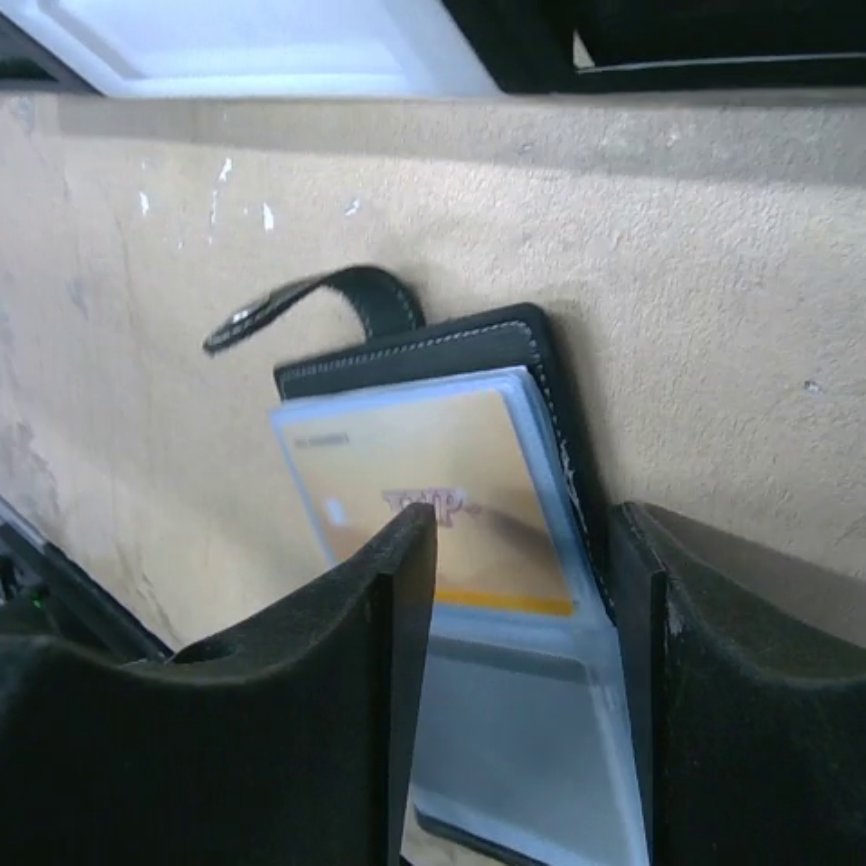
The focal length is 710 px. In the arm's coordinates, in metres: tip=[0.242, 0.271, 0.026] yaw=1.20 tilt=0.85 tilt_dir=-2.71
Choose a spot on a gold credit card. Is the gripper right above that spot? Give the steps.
Gold credit card: pixel (445, 451)
Spot straight below the gripper: (536, 509)
Error right in the image ≈ -0.024 m
Error up in the image ≈ 0.008 m
Image right, in the arm's axes = (cos(yaw), sin(yaw)) = (cos(1.20), sin(1.20)) = (0.362, 0.932)
Image up, in the arm's axes = (-sin(yaw), cos(yaw)) = (-0.932, 0.362)
Move = error right × image right + error up × image up = -0.024 × (0.362, 0.932) + 0.008 × (-0.932, 0.362) = (-0.016, -0.019) m
New position = tip + move = (0.242, 0.271) + (-0.016, -0.019) = (0.226, 0.252) m
Length of the move = √((-0.016)² + (-0.019)²) = 0.025 m
Lined up (within 0.02 m)? 0.025 ≥ 0.02, so no
